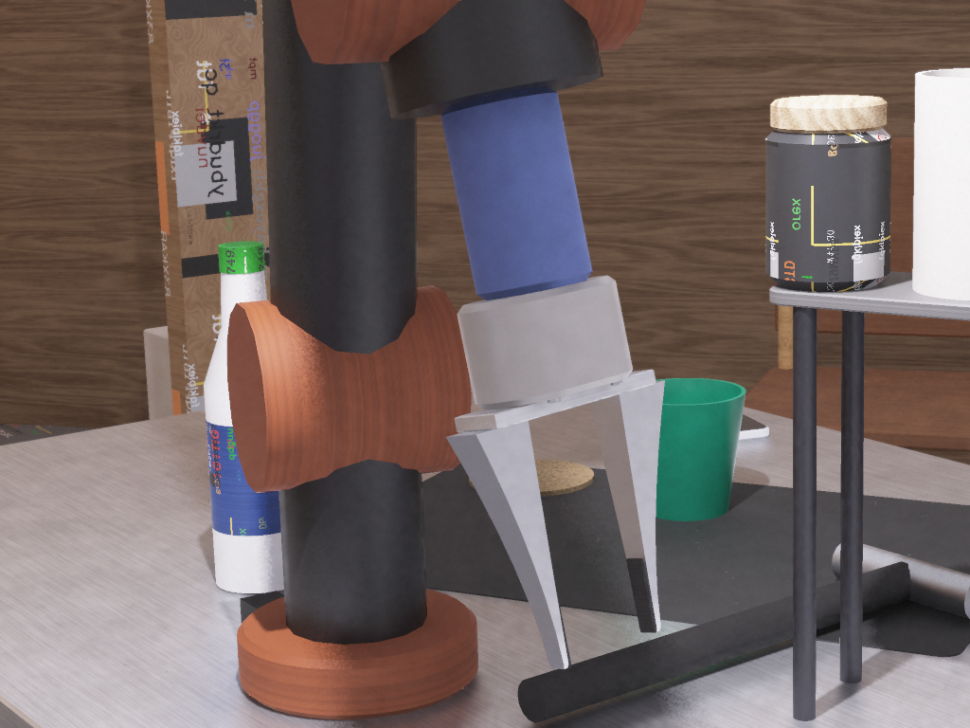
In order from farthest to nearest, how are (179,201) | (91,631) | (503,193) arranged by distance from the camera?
(179,201) → (91,631) → (503,193)

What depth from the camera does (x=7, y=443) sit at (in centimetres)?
497.0

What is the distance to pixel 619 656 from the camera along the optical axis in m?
1.128

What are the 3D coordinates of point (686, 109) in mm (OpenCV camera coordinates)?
(446, -564, 4426)

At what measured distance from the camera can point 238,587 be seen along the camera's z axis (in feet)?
4.389

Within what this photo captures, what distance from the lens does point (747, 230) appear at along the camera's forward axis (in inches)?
174.73

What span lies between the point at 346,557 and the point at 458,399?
0.110m

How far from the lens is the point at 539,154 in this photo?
0.747 meters

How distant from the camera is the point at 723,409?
1444 millimetres

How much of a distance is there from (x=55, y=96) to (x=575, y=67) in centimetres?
436.8

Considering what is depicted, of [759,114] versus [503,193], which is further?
[759,114]

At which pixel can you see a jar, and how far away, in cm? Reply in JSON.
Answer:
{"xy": [828, 192], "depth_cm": 102.6}

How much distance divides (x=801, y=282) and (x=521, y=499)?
1.131 feet

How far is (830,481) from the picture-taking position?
5.134ft

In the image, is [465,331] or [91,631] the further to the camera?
[91,631]

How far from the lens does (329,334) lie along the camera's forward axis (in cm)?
109.4

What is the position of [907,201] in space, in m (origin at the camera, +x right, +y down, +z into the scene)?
(0.694, -0.267, 3.279)

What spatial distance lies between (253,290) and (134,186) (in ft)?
12.107
